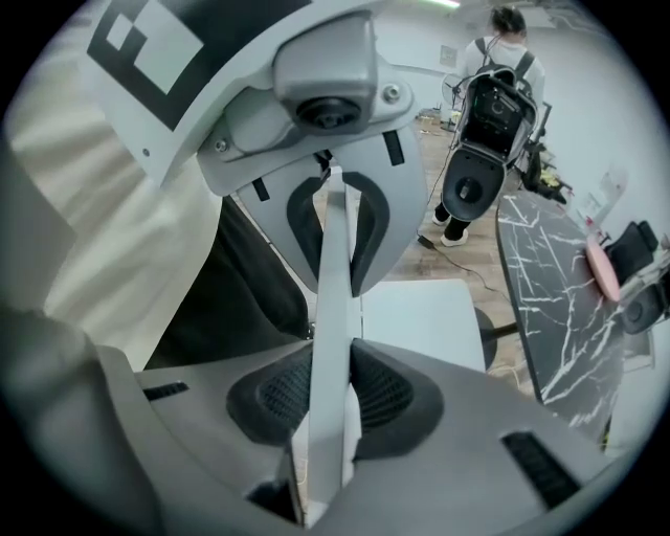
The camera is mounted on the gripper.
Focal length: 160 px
(1) What distance separates point (273, 199) from the camera?
Solution: 11.3 centimeters.
(2) What's the z-distance of point (276, 126) from the camera?
Solution: 11.0 centimeters.
(3) What's the range from the camera to point (271, 237)?
Solution: 11.7 centimeters.
